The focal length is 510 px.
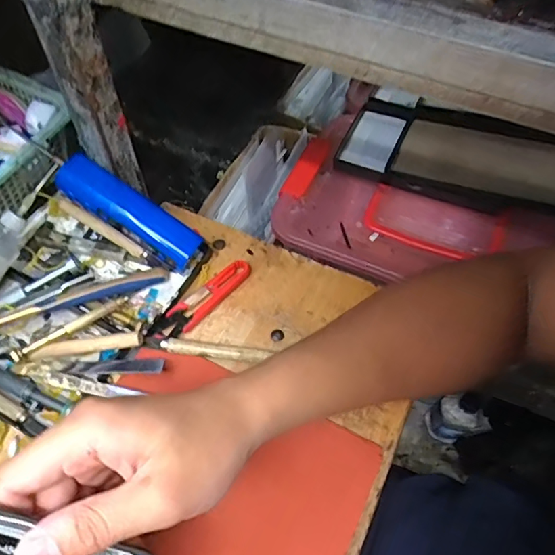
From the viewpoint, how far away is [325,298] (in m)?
0.441

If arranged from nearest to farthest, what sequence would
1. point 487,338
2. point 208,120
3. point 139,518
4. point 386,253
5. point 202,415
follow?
point 139,518, point 202,415, point 487,338, point 386,253, point 208,120

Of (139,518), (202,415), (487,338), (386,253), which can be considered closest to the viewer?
(139,518)

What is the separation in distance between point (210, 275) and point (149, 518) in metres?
0.248

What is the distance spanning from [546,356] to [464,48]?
229 millimetres

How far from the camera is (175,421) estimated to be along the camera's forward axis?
0.816 feet

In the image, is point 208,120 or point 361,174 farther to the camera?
point 208,120

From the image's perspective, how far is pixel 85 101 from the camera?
0.382 m

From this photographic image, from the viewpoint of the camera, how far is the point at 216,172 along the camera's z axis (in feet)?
2.498

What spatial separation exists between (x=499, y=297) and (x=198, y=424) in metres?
0.224

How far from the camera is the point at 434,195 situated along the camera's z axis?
524mm

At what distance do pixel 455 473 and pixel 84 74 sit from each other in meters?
0.858

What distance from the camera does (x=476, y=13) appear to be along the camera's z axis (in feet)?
0.884

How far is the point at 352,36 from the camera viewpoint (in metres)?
0.283

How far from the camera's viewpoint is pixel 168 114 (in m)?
0.771

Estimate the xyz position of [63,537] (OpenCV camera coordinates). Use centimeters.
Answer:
(-9.3, 11.3, 22.3)

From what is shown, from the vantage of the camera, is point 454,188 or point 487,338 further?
point 454,188

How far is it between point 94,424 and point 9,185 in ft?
0.981

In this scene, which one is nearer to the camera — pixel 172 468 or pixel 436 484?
pixel 172 468

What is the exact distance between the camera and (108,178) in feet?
1.418

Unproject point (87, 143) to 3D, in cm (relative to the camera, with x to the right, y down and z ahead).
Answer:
(-15.7, -11.1, 42.3)

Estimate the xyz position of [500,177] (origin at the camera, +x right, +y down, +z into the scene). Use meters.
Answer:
(0.222, -0.099, 0.507)

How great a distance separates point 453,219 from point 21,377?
41.8 centimetres
